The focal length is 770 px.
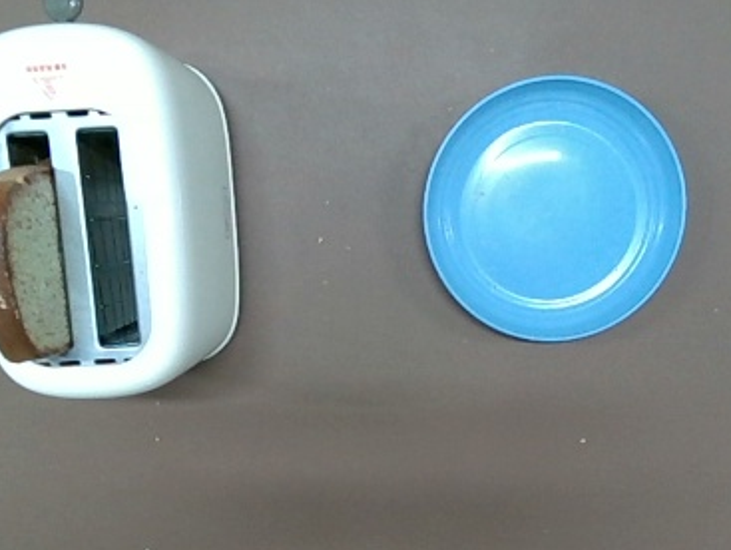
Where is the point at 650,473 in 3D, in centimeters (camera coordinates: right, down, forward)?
(23.7, 16.5, 62.5)

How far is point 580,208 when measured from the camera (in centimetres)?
60.3

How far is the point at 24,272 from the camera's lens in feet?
1.36

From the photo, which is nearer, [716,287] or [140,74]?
[140,74]

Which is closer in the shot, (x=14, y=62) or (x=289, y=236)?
(x=14, y=62)

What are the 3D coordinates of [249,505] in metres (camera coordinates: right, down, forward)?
(-0.098, 0.195, 0.638)

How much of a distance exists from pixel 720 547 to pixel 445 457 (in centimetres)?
24.7

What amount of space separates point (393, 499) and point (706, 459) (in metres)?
0.26

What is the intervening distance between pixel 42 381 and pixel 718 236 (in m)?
0.50

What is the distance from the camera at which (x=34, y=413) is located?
63.8cm

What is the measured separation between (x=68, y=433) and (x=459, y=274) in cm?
35.0

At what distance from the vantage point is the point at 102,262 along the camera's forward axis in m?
0.49

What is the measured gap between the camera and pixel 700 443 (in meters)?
0.62

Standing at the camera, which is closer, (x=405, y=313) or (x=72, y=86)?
(x=72, y=86)

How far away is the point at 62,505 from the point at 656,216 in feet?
1.77

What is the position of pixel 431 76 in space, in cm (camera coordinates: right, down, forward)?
(5.0, -15.0, 60.7)

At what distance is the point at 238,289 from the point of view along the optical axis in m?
0.60

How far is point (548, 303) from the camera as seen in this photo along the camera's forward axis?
60.8 centimetres

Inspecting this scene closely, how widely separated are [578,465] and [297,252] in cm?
29.0

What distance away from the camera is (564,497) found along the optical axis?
2.063ft

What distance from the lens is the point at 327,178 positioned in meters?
0.61
